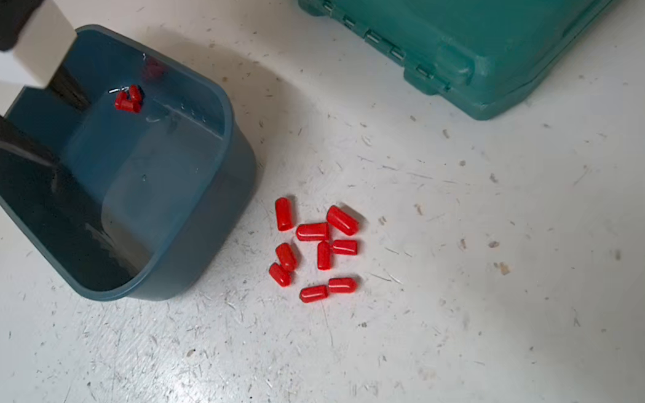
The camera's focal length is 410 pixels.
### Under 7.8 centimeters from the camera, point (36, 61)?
No

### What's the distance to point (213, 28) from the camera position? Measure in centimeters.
Approx. 40.0 centimeters

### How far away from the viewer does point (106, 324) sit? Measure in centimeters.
Approx. 31.7 centimeters

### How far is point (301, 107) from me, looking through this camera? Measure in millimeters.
Approx. 337 millimeters

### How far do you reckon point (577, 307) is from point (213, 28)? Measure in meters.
Approx. 0.358 meters

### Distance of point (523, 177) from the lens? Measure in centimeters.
Approx. 27.0 centimeters

